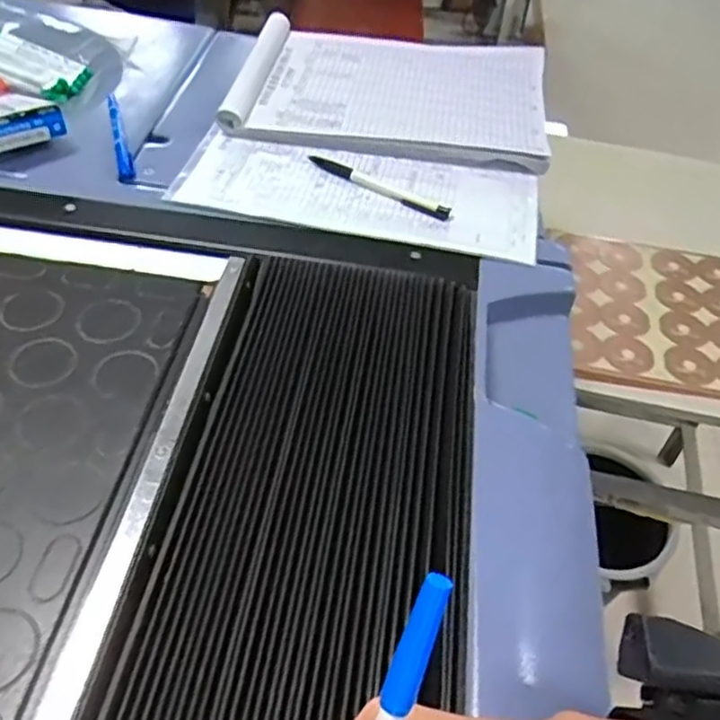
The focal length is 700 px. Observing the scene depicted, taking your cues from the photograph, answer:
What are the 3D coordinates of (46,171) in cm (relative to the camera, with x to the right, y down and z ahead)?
(-26.2, -15.7, 58.6)

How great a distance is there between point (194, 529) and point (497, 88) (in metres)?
0.545

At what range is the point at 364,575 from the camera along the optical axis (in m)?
0.368

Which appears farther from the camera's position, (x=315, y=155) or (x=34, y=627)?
(x=315, y=155)

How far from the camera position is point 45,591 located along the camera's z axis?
356 millimetres

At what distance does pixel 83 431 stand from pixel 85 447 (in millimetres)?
12

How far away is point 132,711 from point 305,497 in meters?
0.135

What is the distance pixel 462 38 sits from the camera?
2.362 metres

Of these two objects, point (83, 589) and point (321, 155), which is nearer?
point (83, 589)

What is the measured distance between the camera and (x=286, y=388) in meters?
0.453

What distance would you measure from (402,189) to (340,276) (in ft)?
0.376

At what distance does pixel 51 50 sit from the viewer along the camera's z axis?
2.411 feet

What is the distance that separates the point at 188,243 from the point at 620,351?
49.5cm

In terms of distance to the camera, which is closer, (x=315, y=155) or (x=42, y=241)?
(x=42, y=241)

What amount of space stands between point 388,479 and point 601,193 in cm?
97.4

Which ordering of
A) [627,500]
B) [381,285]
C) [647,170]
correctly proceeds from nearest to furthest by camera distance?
[381,285] → [627,500] → [647,170]

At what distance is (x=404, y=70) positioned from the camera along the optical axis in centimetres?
71.7

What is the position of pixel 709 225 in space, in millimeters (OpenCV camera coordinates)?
(573, -220, 1149)

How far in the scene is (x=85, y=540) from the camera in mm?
376

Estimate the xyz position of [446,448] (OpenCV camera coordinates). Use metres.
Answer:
(0.053, 0.054, 0.428)

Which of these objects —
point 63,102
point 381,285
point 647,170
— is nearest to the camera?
point 381,285

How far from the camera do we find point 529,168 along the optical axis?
0.623 m

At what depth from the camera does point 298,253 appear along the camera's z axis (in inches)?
21.44
